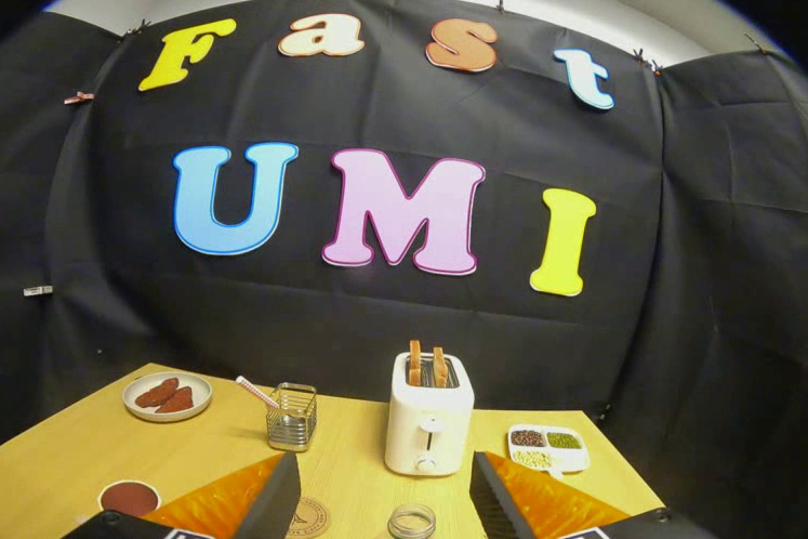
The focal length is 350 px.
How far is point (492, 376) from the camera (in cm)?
84.8
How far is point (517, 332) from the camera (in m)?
0.83
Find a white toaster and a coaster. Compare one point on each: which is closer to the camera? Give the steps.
White toaster: pixel (429, 409), depth ≈ 47.3 cm
Coaster: pixel (309, 525), depth ≈ 37.6 cm
Depths: 37.6 < 47.3
Closer: coaster
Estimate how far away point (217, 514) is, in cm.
8.4
